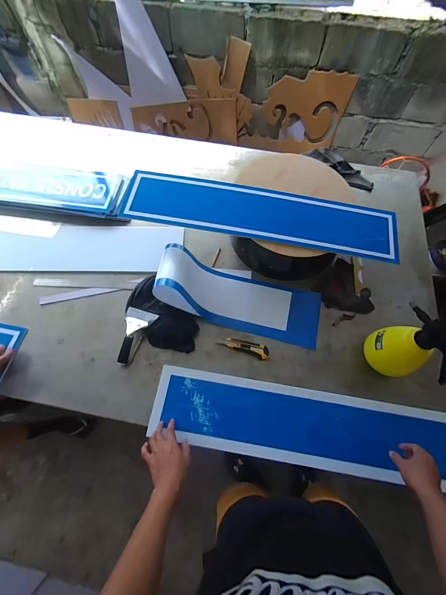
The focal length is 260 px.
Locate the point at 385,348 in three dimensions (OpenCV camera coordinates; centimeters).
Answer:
(44.5, 14.0, 71.4)

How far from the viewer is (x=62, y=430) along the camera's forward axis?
1295 mm

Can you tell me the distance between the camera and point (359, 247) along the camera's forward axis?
862 mm

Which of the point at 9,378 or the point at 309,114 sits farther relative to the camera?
the point at 309,114

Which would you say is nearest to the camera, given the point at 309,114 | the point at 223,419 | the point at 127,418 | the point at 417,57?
the point at 127,418

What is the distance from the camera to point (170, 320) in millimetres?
826

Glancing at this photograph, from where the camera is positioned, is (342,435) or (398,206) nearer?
(342,435)

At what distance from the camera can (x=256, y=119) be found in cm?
168.2

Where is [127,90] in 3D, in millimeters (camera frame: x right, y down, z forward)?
(-613, -1323, 1665)

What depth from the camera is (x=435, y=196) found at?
1540mm

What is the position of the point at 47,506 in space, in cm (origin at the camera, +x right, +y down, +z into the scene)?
(-82.5, 98.5, 122.4)

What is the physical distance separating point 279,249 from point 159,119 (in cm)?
154.8

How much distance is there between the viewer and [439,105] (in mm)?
1462

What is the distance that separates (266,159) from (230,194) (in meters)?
0.178

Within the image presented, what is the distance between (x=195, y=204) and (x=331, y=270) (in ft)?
1.805

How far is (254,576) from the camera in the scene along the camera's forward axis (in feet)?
1.006

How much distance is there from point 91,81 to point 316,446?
7.782ft

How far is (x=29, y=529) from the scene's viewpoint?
3.882ft

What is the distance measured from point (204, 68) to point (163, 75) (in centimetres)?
25.9

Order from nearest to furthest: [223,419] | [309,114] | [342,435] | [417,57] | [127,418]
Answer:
[127,418] < [342,435] < [223,419] < [417,57] < [309,114]

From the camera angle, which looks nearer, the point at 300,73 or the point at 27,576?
the point at 27,576

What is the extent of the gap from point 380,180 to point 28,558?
224.6 centimetres

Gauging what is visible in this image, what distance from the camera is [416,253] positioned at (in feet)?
3.119
